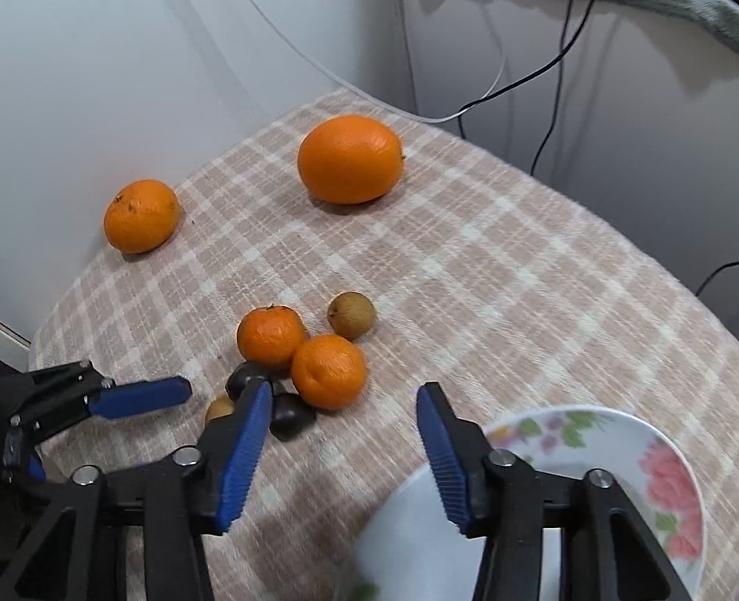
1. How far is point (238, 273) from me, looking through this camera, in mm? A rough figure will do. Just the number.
239
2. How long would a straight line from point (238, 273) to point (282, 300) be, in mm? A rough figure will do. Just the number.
44
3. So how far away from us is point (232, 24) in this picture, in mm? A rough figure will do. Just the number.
250
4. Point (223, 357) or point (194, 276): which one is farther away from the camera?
point (194, 276)
